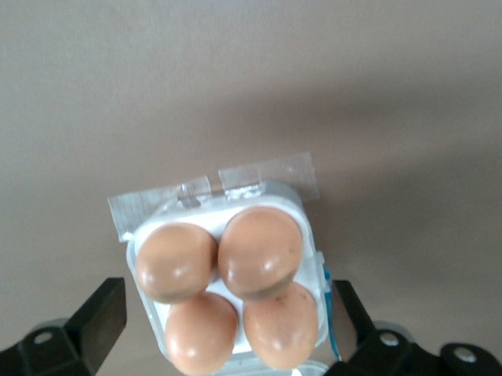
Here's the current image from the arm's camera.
Where does the egg near (176, 256) sit relative to the end effector, in its frame, along all three axes?

2.6 cm to the left, 1.3 cm up and 0.5 cm forward

